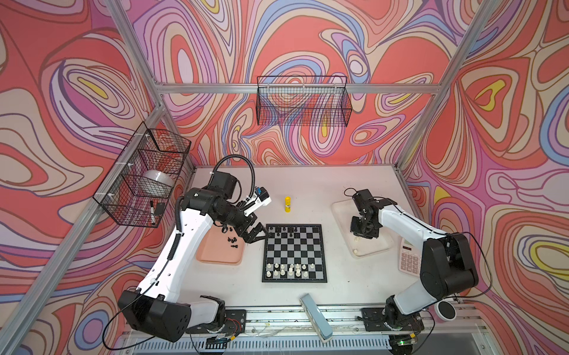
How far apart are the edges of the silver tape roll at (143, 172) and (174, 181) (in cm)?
11.5
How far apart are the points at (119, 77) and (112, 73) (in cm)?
2.8
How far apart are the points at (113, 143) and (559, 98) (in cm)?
125.2
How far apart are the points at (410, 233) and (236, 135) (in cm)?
90.1
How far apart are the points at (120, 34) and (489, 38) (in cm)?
124.7
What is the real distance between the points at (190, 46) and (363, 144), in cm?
90.8
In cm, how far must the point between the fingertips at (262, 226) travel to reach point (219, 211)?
22.1
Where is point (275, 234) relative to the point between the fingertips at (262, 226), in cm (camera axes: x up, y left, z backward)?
-7.7, -3.2, -22.9
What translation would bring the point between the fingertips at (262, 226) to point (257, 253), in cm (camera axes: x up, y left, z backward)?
-15.2, 4.1, -20.3
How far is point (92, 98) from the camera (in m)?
0.63
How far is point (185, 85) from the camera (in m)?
0.92
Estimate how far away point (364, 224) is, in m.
0.76
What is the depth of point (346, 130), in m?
1.13
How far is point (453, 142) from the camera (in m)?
0.87
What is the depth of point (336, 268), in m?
0.88
